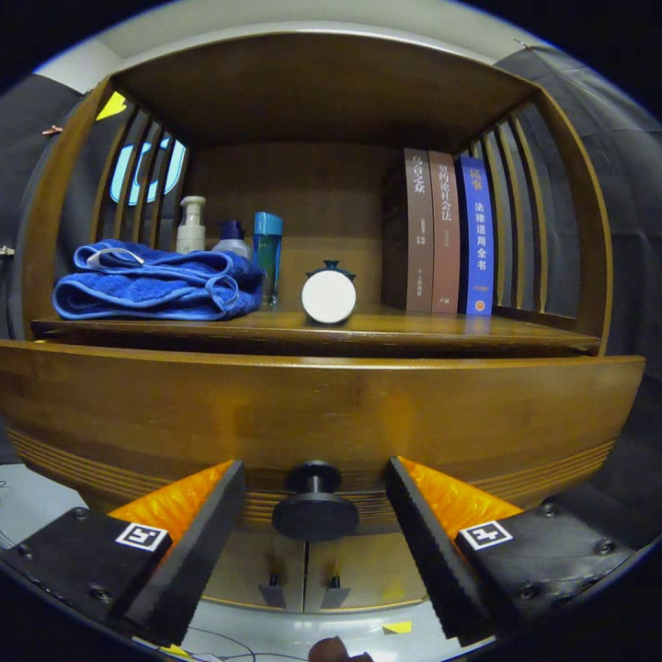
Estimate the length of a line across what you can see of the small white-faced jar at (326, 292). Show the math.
Real span ≈ 3.8 cm
Opposite edges: (301, 292), (356, 292)
Span in pixels = 356 - 301 = 55 px
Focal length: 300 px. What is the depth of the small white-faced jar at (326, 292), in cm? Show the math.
Depth = focal length × real span / span in pixels = 300 × 3.8 / 55 = 20.7 cm
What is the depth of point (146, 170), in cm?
32.6
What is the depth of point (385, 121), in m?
0.36
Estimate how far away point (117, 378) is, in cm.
13.2
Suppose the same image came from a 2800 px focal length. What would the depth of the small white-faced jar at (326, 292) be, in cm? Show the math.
Depth = focal length × real span / span in pixels = 2800 × 3.8 / 55 = 193.5 cm
